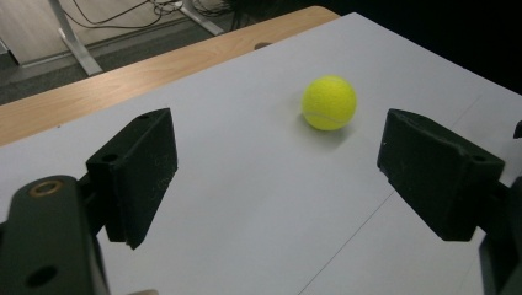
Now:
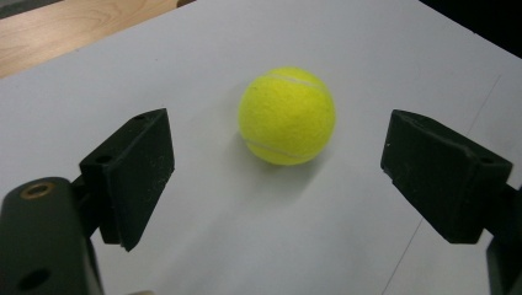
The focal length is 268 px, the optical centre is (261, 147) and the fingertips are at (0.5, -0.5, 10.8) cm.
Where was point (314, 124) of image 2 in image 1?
[344, 102]
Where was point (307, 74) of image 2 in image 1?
[340, 78]
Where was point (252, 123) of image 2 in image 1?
[311, 101]
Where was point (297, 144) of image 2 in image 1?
[335, 112]
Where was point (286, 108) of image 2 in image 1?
[329, 93]
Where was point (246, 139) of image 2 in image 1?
[306, 113]
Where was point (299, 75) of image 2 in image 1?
[336, 78]
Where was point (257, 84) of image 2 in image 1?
[314, 82]
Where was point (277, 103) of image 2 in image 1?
[325, 90]
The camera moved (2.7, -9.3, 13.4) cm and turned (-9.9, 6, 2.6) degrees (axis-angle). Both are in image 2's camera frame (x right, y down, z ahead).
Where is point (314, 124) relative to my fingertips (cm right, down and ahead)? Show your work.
In image 1: (344, 102)
Lens distortion: small
Without the rotation = (344, 102) rotated by (9.9, -6, -2.6) degrees = (314, 51)
Disparity in y = 51 - 124 = -73 px
Pixels from centre = 51 - 147 = -96 px
Depth = (focal length · move down - pixels from centre · move ahead) / disparity = (268 · (-9.3) - (-96) · 13.4) / (-73) = (-2492.4 - (-1286.4)) / (-73) = -1206 / (-73) = 16.5 cm
Right of the camera = (x - centre x) · depth / focal length = (314 - 261) · 16.5 / 268 = 3.3 cm
Down from the camera = (y - centre y) · depth / focal length = (124 - 147) · 16.5 / 268 = -1.4 cm
Offset = (right, down, depth) - fingertips = (3.3, -1.4, 16.5) - (0.5, -0.5, 10.8) = (2.8, -0.9, 5.7) cm
Between the fingers? no
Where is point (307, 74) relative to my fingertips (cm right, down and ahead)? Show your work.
In image 1: (340, 78)
Lens distortion: small
Without the rotation = (340, 78) rotated by (9.9, -6, -2.6) degrees = (310, 25)
Disparity in y = 25 - 74 = -49 px
Pixels from centre = 25 - 147 = -122 px
Depth = (focal length · move down - pixels from centre · move ahead) / disparity = (268 · (-9.3) - (-122) · 13.4) / (-49) = (-2492.4 - (-1634.8)) / (-49) = -857.6 / (-49) = 17.5 cm
Right of the camera = (x - centre x) · depth / focal length = (307 - 261) · 17.5 / 268 = 3.0 cm
Down from the camera = (y - centre y) · depth / focal length = (74 - 147) · 17.5 / 268 = -4.8 cm
Offset = (right, down, depth) - fingertips = (3.0, -4.8, 17.5) - (0.5, -0.5, 10.8) = (2.5, -4.3, 6.7) cm
Between the fingers? no
